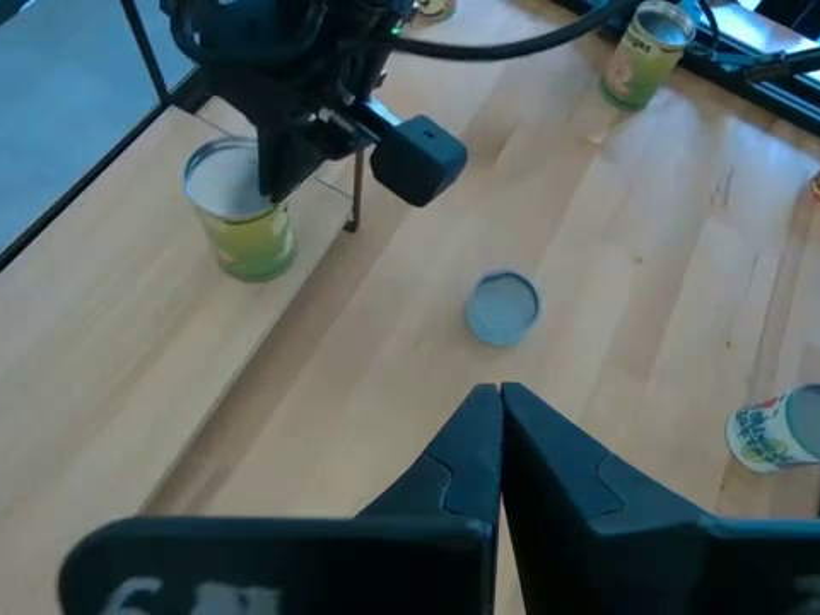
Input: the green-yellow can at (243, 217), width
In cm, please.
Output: 4.9
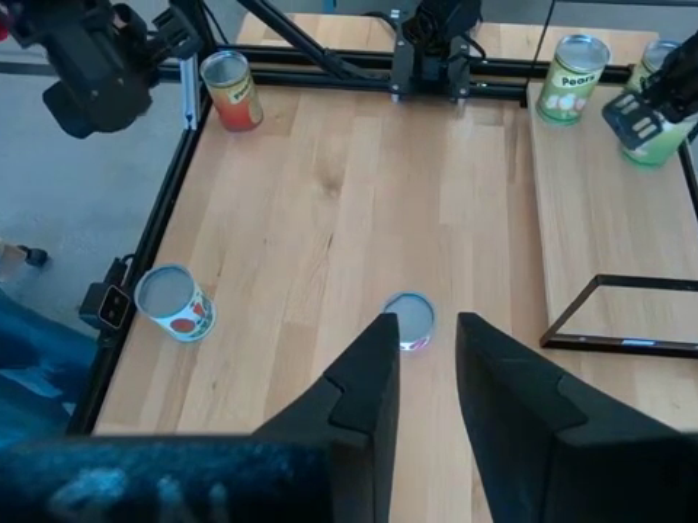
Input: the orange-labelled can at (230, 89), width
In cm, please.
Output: 6.3
